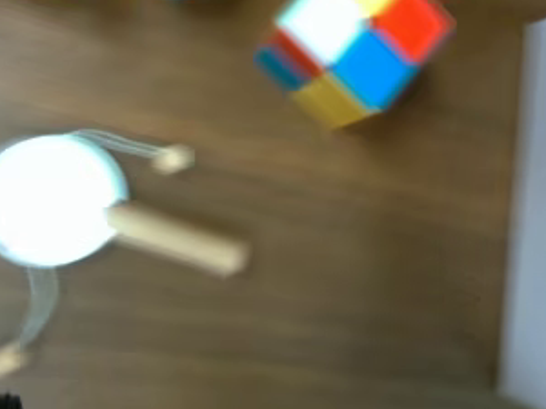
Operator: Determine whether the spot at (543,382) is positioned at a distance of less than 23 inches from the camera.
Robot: yep
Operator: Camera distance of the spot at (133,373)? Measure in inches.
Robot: approximately 10.0 inches
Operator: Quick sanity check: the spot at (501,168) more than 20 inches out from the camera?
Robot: nope
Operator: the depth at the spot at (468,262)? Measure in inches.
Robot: approximately 11.5 inches
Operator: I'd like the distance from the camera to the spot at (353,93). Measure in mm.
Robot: approximately 223 millimeters
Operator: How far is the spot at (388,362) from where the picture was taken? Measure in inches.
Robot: approximately 11.1 inches
